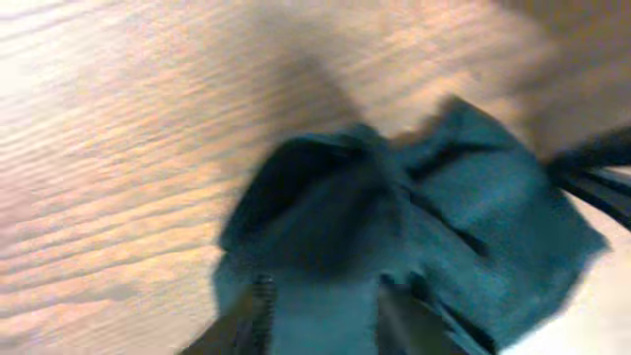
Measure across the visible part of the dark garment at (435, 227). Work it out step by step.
Actual size ≈ 22.2 cm
Endpoints: (224, 229), (589, 226)
Apparent size = √((589 - 224)² + (229 - 226)²) = 365 px
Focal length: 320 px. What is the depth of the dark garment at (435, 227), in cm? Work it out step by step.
Distance from the camera = focal length · actual size / apparent size = 320 · 22.2 / 365 = 19.5 cm
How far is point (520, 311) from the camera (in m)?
0.189
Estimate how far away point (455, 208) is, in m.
0.190
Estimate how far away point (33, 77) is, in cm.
22.3
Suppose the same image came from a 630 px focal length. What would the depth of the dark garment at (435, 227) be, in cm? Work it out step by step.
Distance from the camera = focal length · actual size / apparent size = 630 · 22.2 / 365 = 38.3 cm
